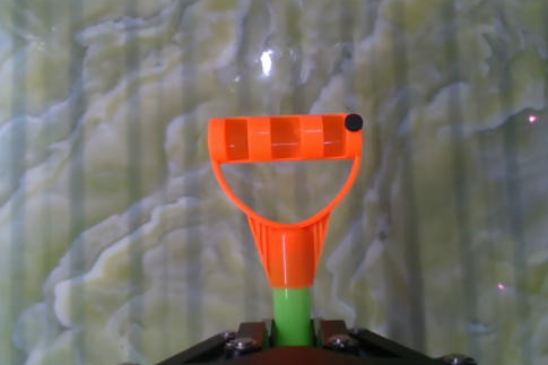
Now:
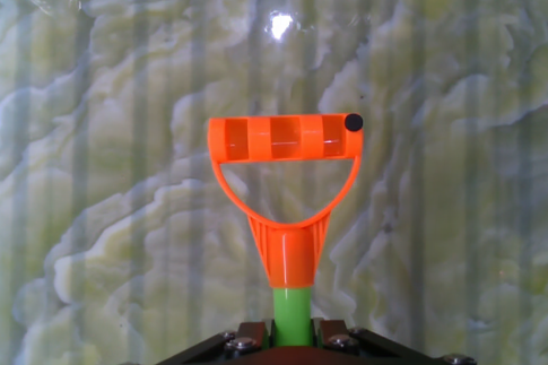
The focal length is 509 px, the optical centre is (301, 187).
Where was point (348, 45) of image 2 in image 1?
[333, 61]
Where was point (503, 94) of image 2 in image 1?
[485, 100]
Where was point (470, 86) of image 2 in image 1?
[452, 94]
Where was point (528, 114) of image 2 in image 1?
[510, 118]
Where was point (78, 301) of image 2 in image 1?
[79, 324]
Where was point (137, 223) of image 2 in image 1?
[134, 243]
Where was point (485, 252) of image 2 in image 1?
[479, 254]
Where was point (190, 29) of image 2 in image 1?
[180, 54]
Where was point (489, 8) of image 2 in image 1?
[466, 19]
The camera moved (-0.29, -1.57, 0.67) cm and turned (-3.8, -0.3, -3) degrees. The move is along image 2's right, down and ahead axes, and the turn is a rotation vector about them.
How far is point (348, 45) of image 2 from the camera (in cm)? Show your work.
Same point in image 1: (333, 61)
Lens distortion: small
Without the rotation = (333, 61) rotated by (3.8, 0.3, 3) degrees = (344, 26)
Parallax in y = 26 - 45 = -19 px
Pixels from centre = 26 - 187 = -161 px
Depth = (focal length · move down - pixels from centre · move ahead) / parallax = (509 · (-1.57) - (-161) · 0.67) / (-19) = (-799.13 - (-107.87)) / (-19) = -691.26 / (-19) = 36.4 cm
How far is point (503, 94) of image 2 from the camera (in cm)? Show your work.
Same point in image 1: (485, 100)
Lens distortion: small
Without the rotation = (485, 100) rotated by (3.8, 0.3, 3) degrees = (496, 75)
Parallax in y = 75 - 94 = -19 px
Pixels from centre = 75 - 187 = -112 px
Depth = (focal length · move down - pixels from centre · move ahead) / parallax = (509 · (-1.57) - (-112) · 0.67) / (-19) = (-799.13 - (-75.04)) / (-19) = -724.09 / (-19) = 38.1 cm
